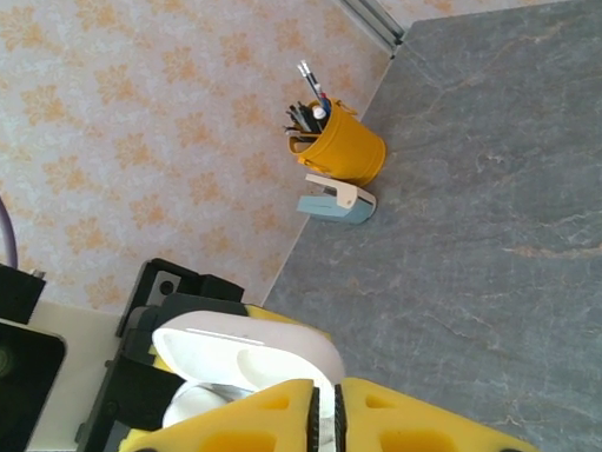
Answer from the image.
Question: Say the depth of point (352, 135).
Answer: Somewhere near 648 mm.

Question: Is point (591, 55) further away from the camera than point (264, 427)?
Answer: yes

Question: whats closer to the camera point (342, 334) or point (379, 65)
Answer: Point (342, 334) is closer to the camera.

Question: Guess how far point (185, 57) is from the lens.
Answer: 687 mm, roughly.

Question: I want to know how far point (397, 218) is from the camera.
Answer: About 614 mm.

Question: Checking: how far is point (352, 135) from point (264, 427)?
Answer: Straight line: 604 mm.

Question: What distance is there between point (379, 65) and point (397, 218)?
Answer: The distance is about 378 mm.

